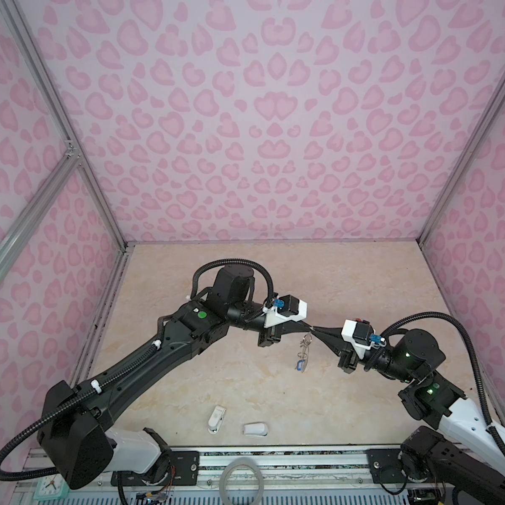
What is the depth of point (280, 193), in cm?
109.6
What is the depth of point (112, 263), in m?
1.218
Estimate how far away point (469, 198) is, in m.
1.001
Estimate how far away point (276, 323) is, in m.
0.585
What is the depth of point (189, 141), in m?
0.955
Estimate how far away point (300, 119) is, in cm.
90.8
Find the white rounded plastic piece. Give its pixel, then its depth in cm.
(254, 429), 78.6 cm
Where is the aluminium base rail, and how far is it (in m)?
(294, 474), 0.744 m
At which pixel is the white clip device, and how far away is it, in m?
(215, 421), 0.784 m
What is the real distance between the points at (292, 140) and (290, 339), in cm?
61.0
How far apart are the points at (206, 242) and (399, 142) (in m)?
0.751
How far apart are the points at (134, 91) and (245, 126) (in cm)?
31.2
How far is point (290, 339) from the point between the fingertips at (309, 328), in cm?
5.1
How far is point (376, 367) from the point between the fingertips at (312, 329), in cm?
14.2
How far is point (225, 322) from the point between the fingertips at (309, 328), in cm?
19.4
